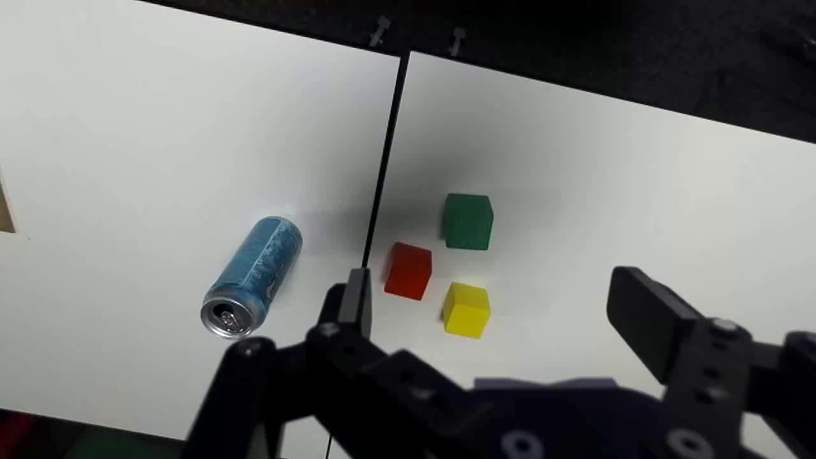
would the yellow block at x=466, y=311 be more than 0.1 meters across no
How distant is the yellow block at x=466, y=311 from the blue can at x=239, y=297? 0.279 meters
Could you work out the distance between the red block at x=409, y=273 and the green block at x=468, y=211? 0.107 meters
What's the red block at x=409, y=273's width? 0.050 meters
checking depth order, the yellow block at x=466, y=311 or the blue can nearer the camera? the blue can
Could you estimate how far the green block at x=468, y=211 is from the camera? 0.494 meters
